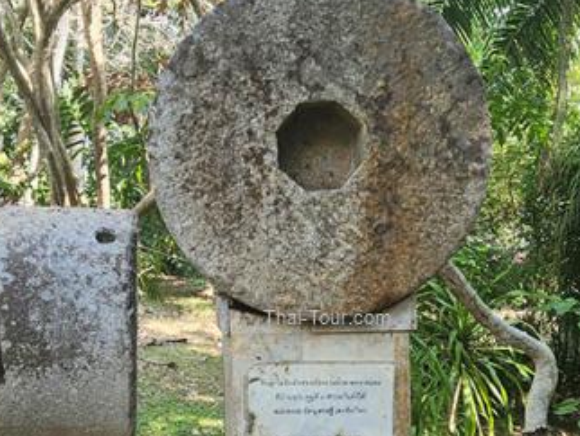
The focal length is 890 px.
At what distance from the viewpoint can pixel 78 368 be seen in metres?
2.64

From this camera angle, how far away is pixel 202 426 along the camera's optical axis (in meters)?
6.41

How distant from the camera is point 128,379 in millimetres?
2712

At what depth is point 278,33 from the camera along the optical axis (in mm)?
2434

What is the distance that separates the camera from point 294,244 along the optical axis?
7.81ft

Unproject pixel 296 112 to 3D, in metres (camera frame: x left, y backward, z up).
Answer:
(-0.02, -2.46, 0.28)

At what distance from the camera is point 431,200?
8.01 feet

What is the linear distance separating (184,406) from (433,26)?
5.19m

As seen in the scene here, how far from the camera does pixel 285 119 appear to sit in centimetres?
243

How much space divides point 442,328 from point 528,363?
781 mm

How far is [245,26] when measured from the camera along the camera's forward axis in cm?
243

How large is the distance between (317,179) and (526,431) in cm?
265

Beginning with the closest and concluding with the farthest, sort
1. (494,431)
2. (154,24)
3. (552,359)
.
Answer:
(552,359)
(494,431)
(154,24)

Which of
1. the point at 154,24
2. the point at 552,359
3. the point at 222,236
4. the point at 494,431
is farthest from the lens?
the point at 154,24

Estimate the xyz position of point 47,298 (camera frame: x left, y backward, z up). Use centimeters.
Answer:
(74, -266, -25)

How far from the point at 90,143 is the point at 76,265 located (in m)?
3.54

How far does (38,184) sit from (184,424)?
6.62 feet

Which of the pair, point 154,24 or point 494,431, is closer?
point 494,431

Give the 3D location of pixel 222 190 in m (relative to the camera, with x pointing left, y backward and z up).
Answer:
(0.18, -2.40, 0.07)

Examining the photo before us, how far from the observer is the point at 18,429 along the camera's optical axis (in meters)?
2.65

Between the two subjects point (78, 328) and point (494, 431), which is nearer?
point (78, 328)

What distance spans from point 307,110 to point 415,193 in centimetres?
37

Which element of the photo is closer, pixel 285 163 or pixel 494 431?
pixel 285 163
